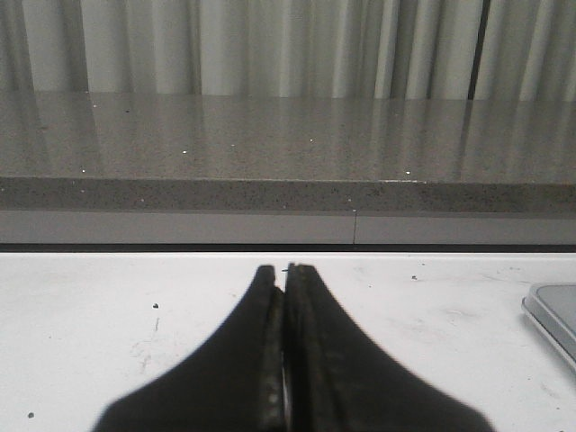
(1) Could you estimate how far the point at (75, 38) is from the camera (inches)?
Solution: Approximately 43.0in.
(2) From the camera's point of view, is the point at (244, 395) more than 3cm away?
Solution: Yes
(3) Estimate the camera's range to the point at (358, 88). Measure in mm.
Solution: Looks like 1152mm.
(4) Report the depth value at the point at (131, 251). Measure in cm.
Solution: The depth is 54.7cm.
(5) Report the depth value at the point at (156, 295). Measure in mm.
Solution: The point at (156, 295) sits about 455mm away.
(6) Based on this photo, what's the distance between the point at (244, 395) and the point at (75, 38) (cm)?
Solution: Somewhere around 122.5cm.
